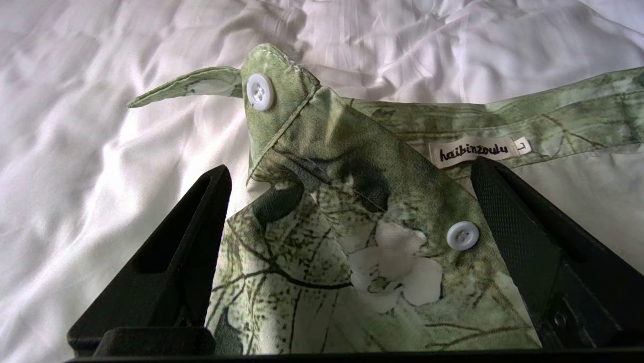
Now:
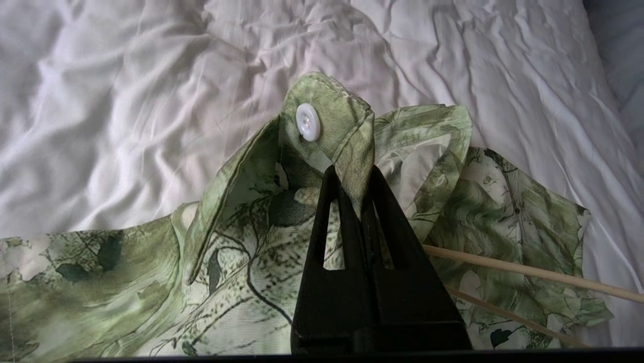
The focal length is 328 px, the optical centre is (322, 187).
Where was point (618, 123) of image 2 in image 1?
out of view
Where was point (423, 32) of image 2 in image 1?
out of view
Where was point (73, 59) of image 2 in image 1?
[137, 133]
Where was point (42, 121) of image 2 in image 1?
[91, 224]
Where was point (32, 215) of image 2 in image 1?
out of view
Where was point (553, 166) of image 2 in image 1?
out of view
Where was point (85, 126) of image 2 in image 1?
[139, 223]
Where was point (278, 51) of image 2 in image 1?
[408, 59]
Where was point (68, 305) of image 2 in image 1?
out of view
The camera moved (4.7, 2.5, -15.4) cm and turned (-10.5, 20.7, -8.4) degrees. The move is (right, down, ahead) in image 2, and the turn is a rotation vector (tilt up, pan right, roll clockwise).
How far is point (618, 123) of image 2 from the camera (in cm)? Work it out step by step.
In image 1: out of view, so can't triangulate
Depth by eye ≈ 54.4 cm
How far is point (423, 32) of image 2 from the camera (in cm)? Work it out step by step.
In image 1: out of view, so can't triangulate
Depth by eye ≈ 48.0 cm
